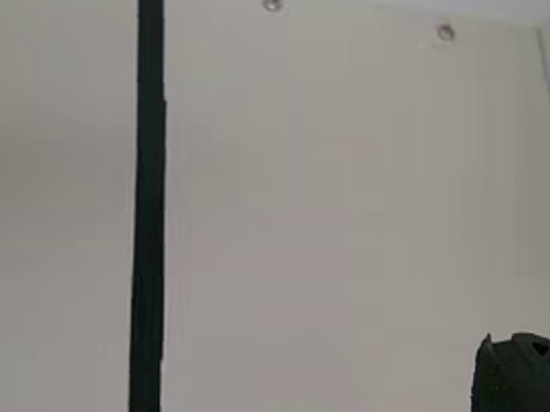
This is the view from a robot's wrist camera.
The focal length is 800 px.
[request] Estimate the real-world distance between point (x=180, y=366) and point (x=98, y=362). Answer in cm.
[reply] About 4.8 centimeters
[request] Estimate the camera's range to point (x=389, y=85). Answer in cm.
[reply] About 59.7 centimeters
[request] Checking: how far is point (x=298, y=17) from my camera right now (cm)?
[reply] About 60.2 centimeters
